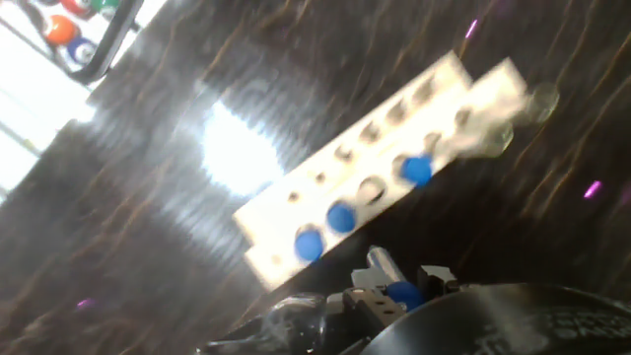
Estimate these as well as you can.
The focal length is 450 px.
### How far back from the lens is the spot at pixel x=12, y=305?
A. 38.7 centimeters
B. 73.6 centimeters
A

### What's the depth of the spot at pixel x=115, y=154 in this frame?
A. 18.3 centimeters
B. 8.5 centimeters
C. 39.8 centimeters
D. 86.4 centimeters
C

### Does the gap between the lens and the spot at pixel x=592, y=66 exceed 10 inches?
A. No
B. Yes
B

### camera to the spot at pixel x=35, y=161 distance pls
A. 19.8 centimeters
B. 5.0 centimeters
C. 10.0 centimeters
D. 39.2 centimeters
D

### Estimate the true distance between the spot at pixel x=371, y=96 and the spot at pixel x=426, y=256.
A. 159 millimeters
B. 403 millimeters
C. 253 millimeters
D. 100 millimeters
A

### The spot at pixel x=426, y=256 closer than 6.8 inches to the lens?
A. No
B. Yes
A

